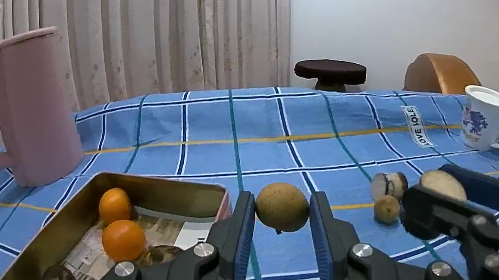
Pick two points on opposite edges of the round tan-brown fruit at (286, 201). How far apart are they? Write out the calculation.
True size ≈ 2.3 cm
Edges: (270, 227), (296, 186)
Size in pixels = sqrt((296 - 270)^2 + (227 - 186)^2) = 49 px
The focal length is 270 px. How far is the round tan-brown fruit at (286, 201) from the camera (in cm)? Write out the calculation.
Depth = focal length * true size / size in pixels = 270 * 2.3 / 49 = 12.7 cm
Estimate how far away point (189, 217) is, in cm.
24.1
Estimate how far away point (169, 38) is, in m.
1.238
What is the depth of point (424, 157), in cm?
35.8
